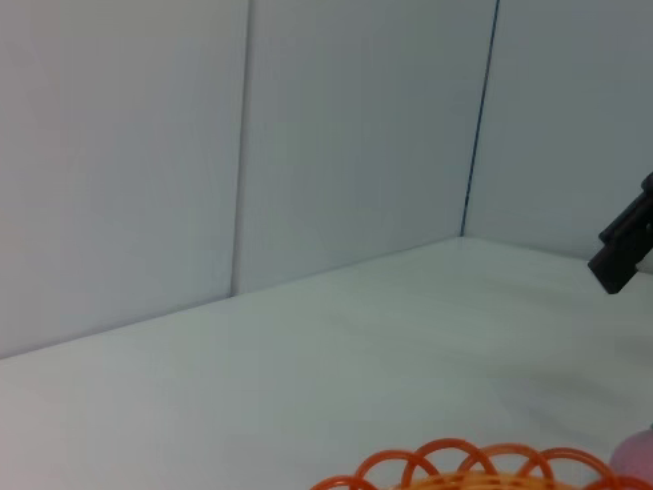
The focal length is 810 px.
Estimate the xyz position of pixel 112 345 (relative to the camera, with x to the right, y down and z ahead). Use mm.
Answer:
(-135, 64, 510)

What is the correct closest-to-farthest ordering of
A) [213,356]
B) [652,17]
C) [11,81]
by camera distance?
[11,81], [213,356], [652,17]

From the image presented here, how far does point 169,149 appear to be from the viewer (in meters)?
0.533

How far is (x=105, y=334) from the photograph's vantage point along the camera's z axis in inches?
20.75

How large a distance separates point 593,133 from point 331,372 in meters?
0.427

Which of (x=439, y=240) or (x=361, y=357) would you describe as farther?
(x=439, y=240)

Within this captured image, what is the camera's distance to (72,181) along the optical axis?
0.484 m

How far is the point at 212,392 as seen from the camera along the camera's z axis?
1.492 ft

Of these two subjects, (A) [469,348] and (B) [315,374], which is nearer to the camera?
(B) [315,374]

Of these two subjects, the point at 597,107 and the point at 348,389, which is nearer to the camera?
the point at 348,389

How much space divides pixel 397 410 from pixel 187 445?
0.123 meters

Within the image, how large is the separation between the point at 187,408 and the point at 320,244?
279mm

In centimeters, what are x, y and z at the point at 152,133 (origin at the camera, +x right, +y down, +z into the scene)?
(-11.1, -7.1, 51.9)

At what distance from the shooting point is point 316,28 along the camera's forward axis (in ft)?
2.009

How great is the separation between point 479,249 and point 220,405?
45.7cm

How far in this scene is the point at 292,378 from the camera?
483mm

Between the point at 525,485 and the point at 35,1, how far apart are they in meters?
0.343

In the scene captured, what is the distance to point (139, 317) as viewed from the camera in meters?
0.553

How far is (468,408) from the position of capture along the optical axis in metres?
0.464

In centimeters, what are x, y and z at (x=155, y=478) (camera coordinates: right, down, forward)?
(-7.7, 10.6, 36.3)

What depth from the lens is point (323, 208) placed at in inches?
26.71

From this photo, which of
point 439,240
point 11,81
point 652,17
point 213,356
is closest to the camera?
point 11,81

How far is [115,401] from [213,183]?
191 mm
